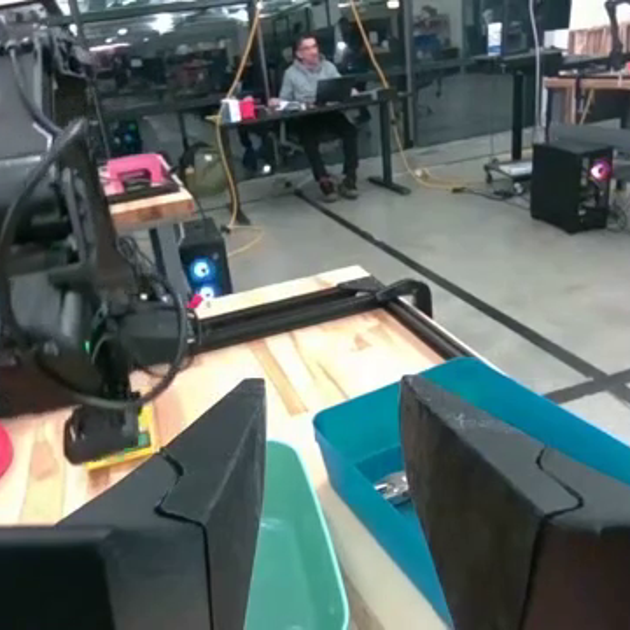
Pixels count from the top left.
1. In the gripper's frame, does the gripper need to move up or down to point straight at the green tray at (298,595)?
down
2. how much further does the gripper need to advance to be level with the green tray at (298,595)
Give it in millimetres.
223
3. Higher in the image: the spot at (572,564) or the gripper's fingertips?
the gripper's fingertips
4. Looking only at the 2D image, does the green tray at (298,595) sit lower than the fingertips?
yes
